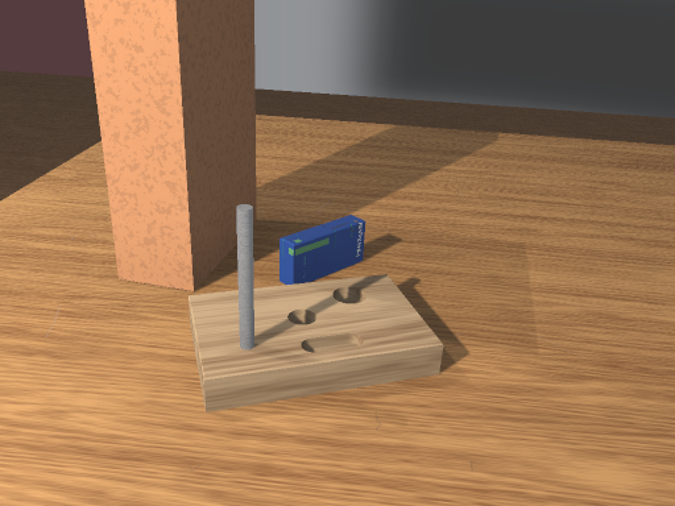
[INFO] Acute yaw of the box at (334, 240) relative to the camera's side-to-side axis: 44 deg
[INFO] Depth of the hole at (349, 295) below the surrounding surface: 0.6 centimeters
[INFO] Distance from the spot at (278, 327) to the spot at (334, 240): 8.8 centimeters
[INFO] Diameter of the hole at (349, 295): 1.7 centimeters
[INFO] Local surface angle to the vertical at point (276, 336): 90 deg
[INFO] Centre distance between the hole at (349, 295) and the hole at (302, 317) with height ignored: 3.2 centimeters
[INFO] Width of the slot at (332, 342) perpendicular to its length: 1.1 centimeters
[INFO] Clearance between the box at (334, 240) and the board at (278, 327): 2.2 centimeters
